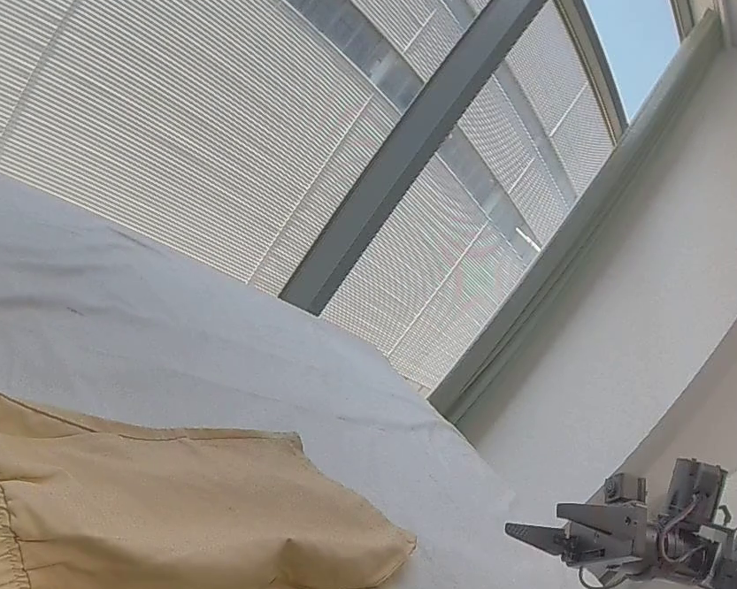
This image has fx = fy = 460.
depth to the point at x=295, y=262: 155.9 centimetres
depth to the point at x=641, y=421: 185.7 centimetres
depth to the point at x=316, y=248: 156.8 centimetres
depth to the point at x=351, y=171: 155.3 centimetres
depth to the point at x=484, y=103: 171.2 centimetres
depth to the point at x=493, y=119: 177.3 centimetres
